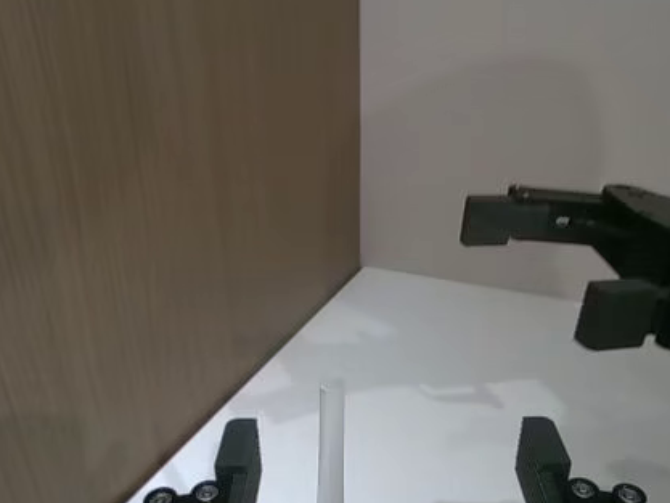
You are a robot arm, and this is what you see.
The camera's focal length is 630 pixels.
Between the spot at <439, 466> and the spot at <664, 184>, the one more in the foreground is the spot at <439, 466>.
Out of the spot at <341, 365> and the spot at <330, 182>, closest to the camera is the spot at <341, 365>.
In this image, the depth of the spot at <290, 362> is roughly 58.8 cm.
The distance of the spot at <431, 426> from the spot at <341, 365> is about 11.9 cm.
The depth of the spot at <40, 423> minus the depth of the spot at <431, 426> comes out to -12.5 cm.
